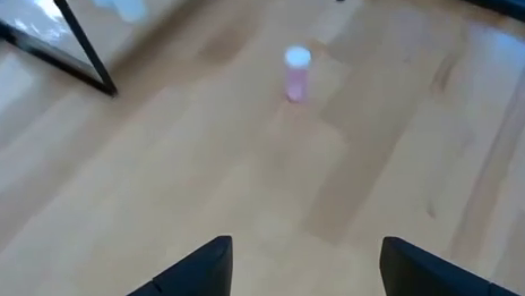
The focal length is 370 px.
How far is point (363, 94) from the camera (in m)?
0.45
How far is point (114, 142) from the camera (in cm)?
41.8
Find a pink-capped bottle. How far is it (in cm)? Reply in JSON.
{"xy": [298, 56], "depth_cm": 39.5}
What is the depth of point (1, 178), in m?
0.40
